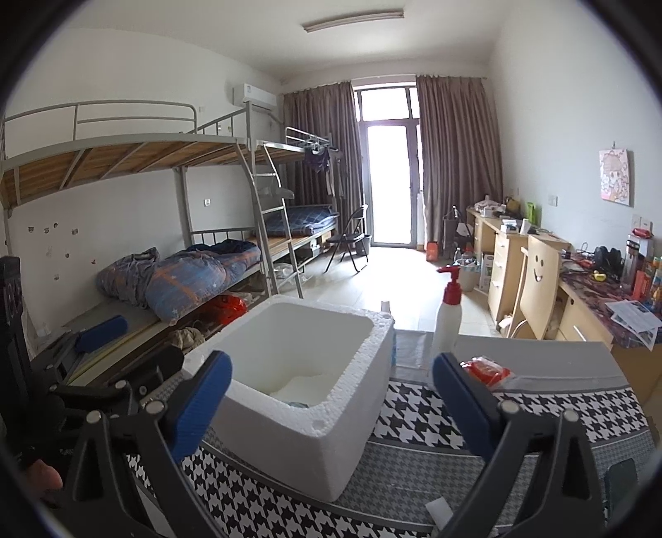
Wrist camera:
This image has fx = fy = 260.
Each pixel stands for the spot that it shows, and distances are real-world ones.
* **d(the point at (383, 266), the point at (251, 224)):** 6.2 ft
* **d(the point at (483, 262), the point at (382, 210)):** 6.4 ft
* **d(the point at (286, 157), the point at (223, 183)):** 2.8 ft
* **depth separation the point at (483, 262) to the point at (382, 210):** 5.2 ft
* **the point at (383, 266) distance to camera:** 10.4 ft
